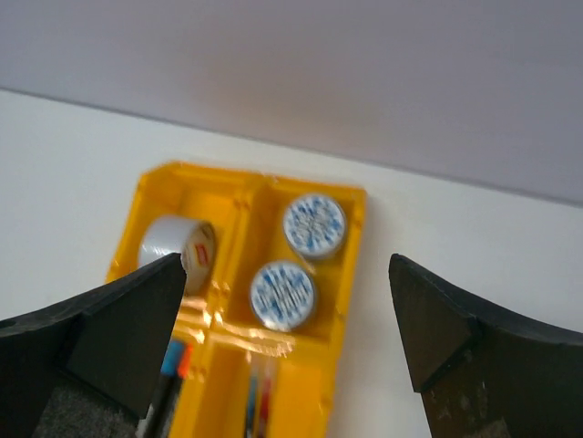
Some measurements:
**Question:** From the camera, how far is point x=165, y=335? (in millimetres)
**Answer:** approximately 128 mm

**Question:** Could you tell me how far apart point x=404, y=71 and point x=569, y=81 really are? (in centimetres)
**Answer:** approximately 10.8 cm

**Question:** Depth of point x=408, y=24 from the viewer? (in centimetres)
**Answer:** approximately 22.8 cm

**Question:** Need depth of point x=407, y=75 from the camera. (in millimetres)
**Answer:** approximately 273 mm

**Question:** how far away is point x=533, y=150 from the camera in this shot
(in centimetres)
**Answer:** approximately 31.7 cm

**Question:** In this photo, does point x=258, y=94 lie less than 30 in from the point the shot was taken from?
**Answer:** yes

